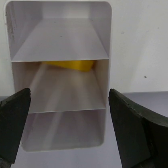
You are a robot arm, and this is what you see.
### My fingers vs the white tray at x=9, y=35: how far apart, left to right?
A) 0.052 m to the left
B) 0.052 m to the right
A

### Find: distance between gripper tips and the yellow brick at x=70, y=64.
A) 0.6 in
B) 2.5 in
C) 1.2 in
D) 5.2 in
B

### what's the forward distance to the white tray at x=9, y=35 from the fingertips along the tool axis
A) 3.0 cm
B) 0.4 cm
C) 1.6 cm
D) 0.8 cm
A

